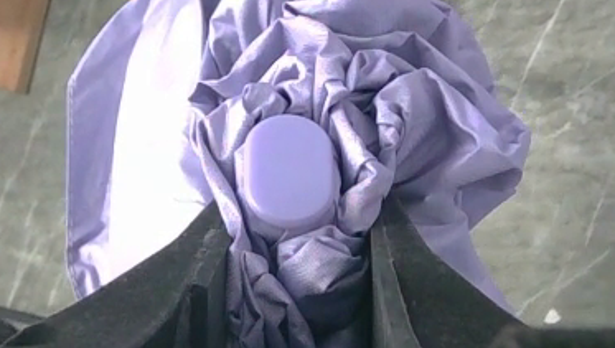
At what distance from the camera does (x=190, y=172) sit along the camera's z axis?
0.145 metres

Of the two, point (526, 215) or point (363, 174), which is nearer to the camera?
point (363, 174)

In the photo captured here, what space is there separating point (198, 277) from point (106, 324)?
0.058 ft

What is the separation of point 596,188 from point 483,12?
0.454 feet

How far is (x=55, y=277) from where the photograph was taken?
2.205 feet

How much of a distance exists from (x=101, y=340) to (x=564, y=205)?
412 millimetres

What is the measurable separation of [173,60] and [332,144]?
6.5 cm

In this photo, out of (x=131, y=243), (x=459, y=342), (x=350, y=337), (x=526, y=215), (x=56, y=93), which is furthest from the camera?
(x=56, y=93)

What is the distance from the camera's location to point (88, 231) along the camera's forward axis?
18.2 cm

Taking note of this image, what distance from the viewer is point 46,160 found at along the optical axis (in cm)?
68.6

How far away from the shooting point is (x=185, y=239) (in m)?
0.113

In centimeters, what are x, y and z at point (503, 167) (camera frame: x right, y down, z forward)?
(3.8, -0.1, 13.8)

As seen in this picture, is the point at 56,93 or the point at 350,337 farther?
the point at 56,93

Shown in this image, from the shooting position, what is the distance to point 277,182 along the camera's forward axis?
0.121m

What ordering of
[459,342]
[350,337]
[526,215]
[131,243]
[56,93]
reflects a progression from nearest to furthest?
[459,342] → [350,337] → [131,243] → [526,215] → [56,93]

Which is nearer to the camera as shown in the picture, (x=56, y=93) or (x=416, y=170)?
(x=416, y=170)

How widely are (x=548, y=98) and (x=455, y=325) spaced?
0.403 meters

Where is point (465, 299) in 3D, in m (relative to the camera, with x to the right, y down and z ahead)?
(0.019, 0.015, 0.088)

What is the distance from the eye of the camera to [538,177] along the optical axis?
0.454 metres

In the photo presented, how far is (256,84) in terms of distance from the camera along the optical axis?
133 millimetres

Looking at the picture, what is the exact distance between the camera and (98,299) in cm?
9.1

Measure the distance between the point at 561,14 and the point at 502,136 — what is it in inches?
13.65

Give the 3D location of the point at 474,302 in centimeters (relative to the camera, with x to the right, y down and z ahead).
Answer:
(2.0, 1.5, 8.7)
